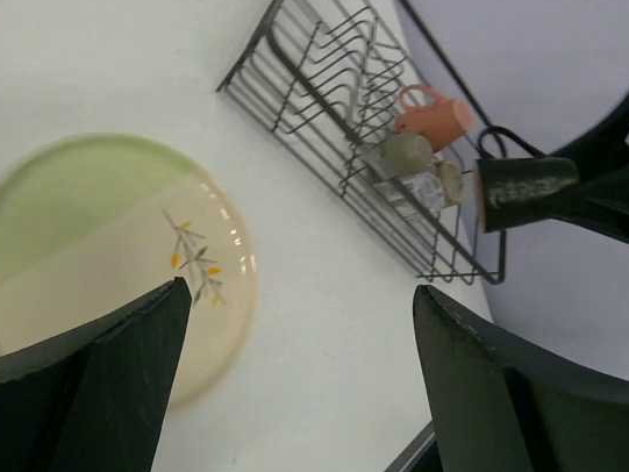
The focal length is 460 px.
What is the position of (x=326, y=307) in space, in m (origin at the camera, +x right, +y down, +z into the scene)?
(0.012, 0.076, 0.482)

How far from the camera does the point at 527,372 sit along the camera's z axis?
0.077 meters

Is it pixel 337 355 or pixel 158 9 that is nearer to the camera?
pixel 158 9

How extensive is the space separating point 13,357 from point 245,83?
42.6 centimetres

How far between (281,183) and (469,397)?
39.6cm

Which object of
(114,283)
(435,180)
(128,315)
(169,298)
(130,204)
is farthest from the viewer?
(435,180)

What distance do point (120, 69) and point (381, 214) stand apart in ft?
1.148

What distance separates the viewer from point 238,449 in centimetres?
37.0

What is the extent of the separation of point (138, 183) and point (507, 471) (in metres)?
0.339

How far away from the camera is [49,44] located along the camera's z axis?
0.333 m

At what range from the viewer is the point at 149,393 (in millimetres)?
117

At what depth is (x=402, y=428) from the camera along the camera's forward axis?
0.530m

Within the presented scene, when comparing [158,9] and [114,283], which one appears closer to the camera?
[114,283]

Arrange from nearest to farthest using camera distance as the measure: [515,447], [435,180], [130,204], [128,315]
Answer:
1. [515,447]
2. [128,315]
3. [130,204]
4. [435,180]

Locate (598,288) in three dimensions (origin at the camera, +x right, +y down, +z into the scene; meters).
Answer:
(0.443, 0.083, 0.700)

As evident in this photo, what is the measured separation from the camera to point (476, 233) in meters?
0.791

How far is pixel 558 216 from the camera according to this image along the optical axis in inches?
15.02

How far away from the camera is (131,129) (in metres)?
0.367

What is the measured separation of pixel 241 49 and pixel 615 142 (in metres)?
0.372

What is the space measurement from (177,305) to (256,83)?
1.279ft

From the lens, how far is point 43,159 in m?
0.310

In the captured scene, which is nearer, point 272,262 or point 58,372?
point 58,372

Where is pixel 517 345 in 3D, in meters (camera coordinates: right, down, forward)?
(0.042, 0.023, 0.093)
